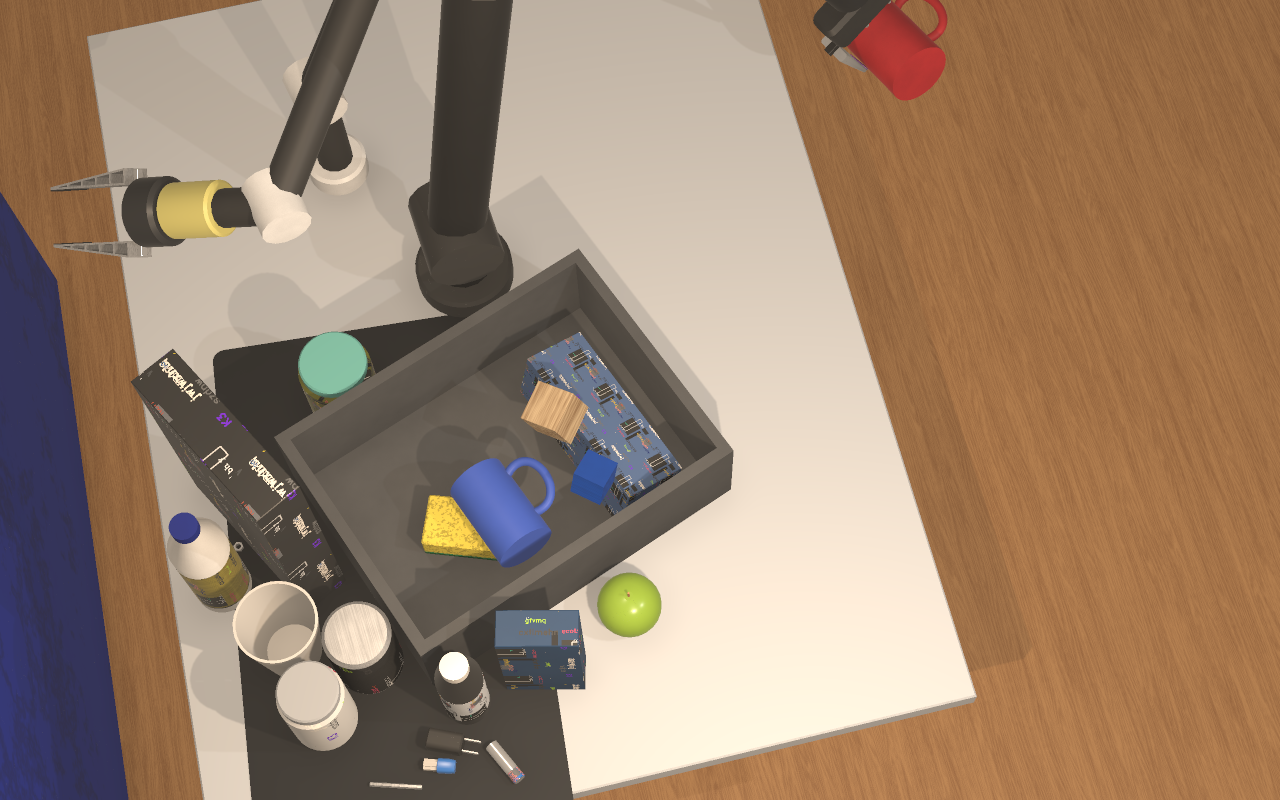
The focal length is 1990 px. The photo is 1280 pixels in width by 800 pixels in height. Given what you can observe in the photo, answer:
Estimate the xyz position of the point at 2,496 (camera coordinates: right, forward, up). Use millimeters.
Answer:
(-780, 2439, -118)

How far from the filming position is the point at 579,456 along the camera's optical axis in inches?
87.97

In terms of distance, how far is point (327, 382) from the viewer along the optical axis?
2200mm

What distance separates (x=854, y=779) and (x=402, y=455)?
0.864 meters

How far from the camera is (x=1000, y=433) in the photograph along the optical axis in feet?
9.651

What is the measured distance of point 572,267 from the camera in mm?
2251

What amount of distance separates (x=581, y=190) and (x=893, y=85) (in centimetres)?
43.8

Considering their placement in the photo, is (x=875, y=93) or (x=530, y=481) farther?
(x=875, y=93)

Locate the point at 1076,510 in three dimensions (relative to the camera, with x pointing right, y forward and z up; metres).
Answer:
(0.634, 2.893, -0.160)

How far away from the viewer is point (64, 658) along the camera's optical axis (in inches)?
101.08

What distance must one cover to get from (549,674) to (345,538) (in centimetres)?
26.1

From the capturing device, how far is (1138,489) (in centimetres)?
290.4

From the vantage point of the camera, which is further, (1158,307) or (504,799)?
(1158,307)

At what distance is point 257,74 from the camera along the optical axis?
2.491 metres

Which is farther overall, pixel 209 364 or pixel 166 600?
pixel 166 600

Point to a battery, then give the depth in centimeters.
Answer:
[505,762], 213.1 centimeters

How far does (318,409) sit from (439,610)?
265 millimetres

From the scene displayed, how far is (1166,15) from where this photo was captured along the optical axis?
322.0 cm
